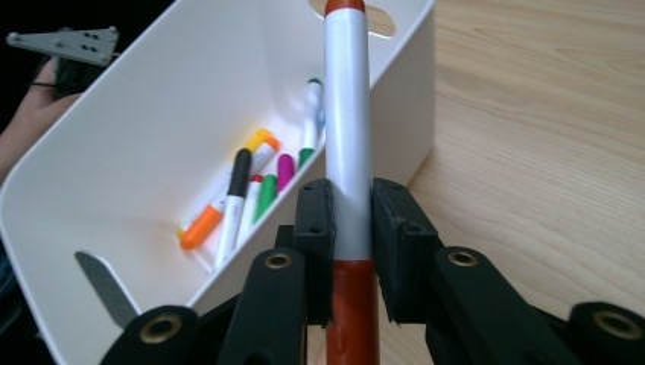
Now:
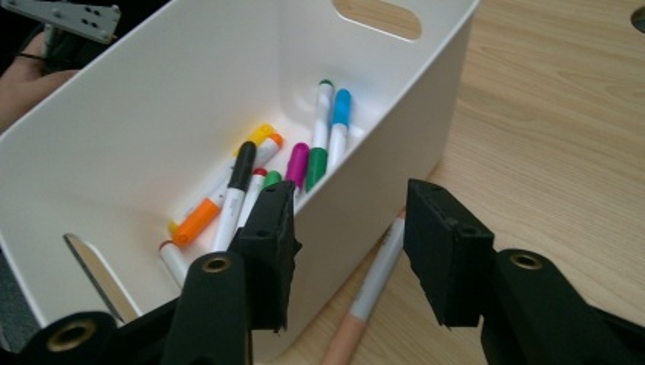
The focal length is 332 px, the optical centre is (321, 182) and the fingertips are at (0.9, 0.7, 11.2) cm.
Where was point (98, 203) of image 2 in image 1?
[107, 218]
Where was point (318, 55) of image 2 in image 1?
[304, 55]
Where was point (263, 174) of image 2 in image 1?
[260, 180]
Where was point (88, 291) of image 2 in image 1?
[97, 306]
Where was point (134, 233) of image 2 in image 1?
[144, 243]
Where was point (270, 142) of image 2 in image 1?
[265, 146]
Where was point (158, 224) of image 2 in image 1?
[167, 231]
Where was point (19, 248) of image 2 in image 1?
[32, 270]
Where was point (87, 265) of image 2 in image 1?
[97, 280]
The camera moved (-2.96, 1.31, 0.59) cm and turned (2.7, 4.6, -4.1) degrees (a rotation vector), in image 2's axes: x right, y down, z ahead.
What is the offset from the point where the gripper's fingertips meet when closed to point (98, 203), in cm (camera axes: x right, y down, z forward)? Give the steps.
Same point in image 1: (107, 218)
Lens distortion: small
Corrected for the turn = (107, 218) rotated by (-2.7, -4.6, 4.1) degrees = (63, 219)
Shift in x = 63 − 98 = -35 px
Pixels from centre = 63 − 321 = -258 px
Depth = (focal length × move right − pixels from centre × move ahead) / shift = (332 × (-2.96) − (-258) × 0.59) / (-35) = (-982.72 − (-152.22)) / (-35) = -830.5 / (-35) = 23.7 cm
Right of the camera ≈ -16.1 cm
Down from the camera ≈ 1.5 cm
From the fingertips = (right, down, depth) − fingertips = (-16.1, 1.5, 23.7) − (0.9, 0.7, 11.2) = (-17.0, 0.8, 12.5) cm
Would the fingertips close on that exact spot? no
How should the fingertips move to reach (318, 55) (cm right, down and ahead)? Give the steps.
Same point in image 1: (304, 55)
Lens distortion: small
Corrected for the turn = (304, 55) rotated by (-2.7, -4.6, 4.1) degrees = (286, 70)
Shift in x = 286 − 318 = -32 px
Pixels from centre = 286 − 321 = -35 px
Depth = (focal length × move right − pixels from centre × move ahead) / shift = (332 × (-2.96) − (-35) × 0.59) / (-32) = (-982.72 − (-20.65)) / (-32) = -962.07 / (-32) = 30.1 cm
Right of the camera = (x − centre x) × depth / focal length = (318 − 321) × 30.1 / 332 = -0.3 cm
Down from the camera = (y − centre y) × depth / focal length = (55 − 182) × 30.1 / 332 = -11.5 cm
From the fingertips = (right, down, depth) − fingertips = (-0.3, -11.5, 30.1) − (0.9, 0.7, 11.2) = (-1.2, -12.2, 18.9) cm
Would the fingertips close on that exact spot? no
